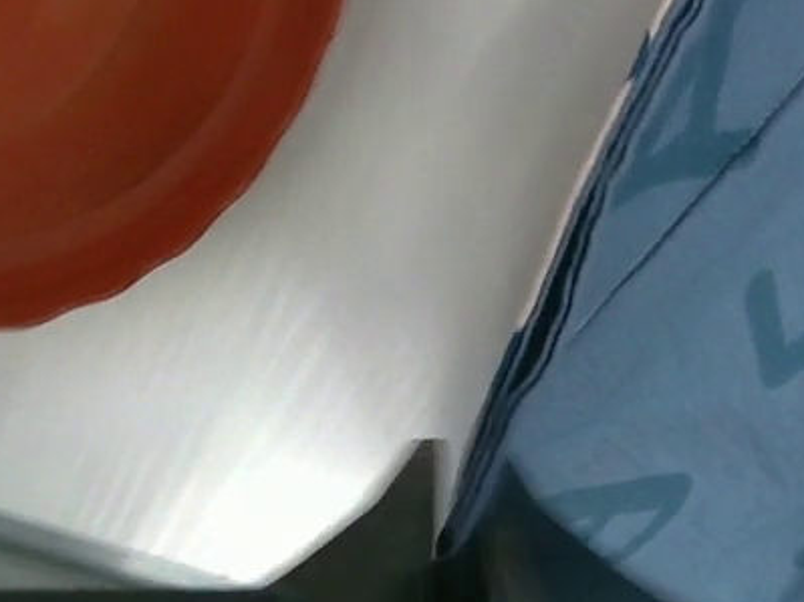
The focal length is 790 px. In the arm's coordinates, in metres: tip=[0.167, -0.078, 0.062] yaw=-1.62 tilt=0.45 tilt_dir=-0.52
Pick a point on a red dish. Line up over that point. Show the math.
Red dish: pixel (55, 63)
Spot straight below the gripper: (416, 345)
Error right in the picture ≈ -0.067 m
Error up in the picture ≈ 0.068 m
Picture right, in the arm's axes = (cos(yaw), sin(yaw)) = (cos(-1.62), sin(-1.62)) = (-0.049, -0.999)
Picture up, in the arm's axes = (-sin(yaw), cos(yaw)) = (0.999, -0.049)
Move = error right × picture right + error up × picture up = -0.067 × (-0.049, -0.999) + 0.068 × (0.999, -0.049) = (0.071, 0.064) m
Target = tip + move = (0.167, -0.078) + (0.071, 0.064) = (0.238, -0.014) m
Distance to move = √(0.071² + 0.064²) = 0.096 m
Already lined up (within 0.02 m)? 0.096 ≥ 0.02, so no
